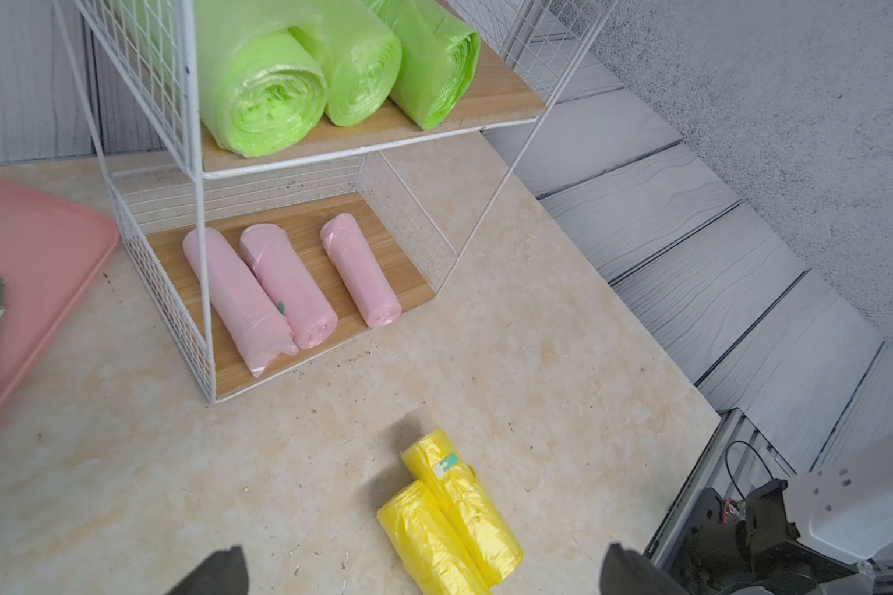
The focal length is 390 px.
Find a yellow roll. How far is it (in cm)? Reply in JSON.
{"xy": [436, 560], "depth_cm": 32.6}
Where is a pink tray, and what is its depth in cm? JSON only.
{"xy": [56, 250], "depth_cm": 36.7}
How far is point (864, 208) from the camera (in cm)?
50.6
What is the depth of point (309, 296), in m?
0.386
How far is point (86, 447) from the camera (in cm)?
30.8
